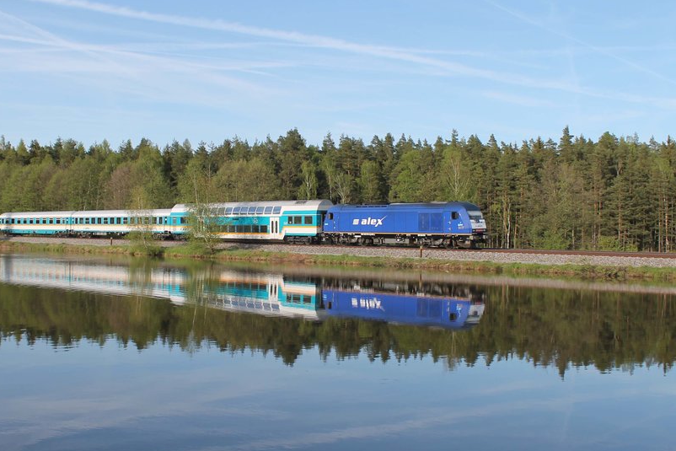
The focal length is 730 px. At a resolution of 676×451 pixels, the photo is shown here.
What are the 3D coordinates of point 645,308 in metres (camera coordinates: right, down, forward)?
(11.78, 3.21, 28.40)

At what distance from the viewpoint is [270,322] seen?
24.2 metres

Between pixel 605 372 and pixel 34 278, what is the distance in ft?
104

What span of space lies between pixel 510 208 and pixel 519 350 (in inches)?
1910

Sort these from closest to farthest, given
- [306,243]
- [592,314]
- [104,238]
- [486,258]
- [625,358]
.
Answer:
[625,358], [592,314], [486,258], [306,243], [104,238]

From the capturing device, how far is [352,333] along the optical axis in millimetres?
22302

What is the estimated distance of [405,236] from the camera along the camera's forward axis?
166 feet

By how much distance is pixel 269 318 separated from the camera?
2526cm

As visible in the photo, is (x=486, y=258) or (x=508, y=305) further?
(x=486, y=258)

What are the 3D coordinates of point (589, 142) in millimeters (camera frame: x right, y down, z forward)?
(26417, -8673, 77659)

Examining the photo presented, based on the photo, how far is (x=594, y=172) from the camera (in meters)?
62.2

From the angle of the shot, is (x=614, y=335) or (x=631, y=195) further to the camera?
(x=631, y=195)

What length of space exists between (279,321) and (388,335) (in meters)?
4.21

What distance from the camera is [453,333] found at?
73.3ft

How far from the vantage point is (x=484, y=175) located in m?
68.4

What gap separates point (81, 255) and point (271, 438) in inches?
2152

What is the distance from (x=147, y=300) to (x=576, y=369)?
17990mm

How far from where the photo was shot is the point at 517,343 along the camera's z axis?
20985 mm

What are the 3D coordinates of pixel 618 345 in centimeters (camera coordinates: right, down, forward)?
(793, 340, 2093)

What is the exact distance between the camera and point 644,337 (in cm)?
2208

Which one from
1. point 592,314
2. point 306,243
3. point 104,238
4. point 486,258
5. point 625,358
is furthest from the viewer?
point 104,238

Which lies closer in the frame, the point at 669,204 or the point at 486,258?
the point at 486,258

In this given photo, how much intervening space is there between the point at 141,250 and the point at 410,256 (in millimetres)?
25359
